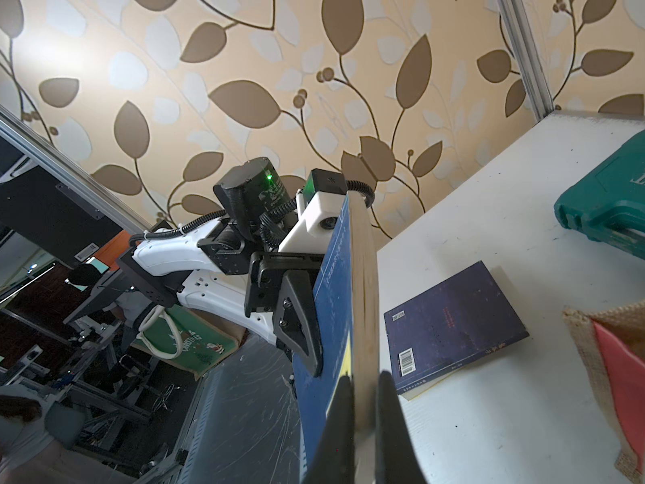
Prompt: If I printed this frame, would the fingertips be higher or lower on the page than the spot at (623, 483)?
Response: Higher

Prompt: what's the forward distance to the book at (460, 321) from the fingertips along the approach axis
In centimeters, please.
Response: About 26.5 cm

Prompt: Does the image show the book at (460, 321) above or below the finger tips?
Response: Above

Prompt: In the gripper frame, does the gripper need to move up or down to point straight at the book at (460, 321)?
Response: Down

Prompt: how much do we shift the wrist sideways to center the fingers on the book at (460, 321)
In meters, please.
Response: 0.159 m to the right

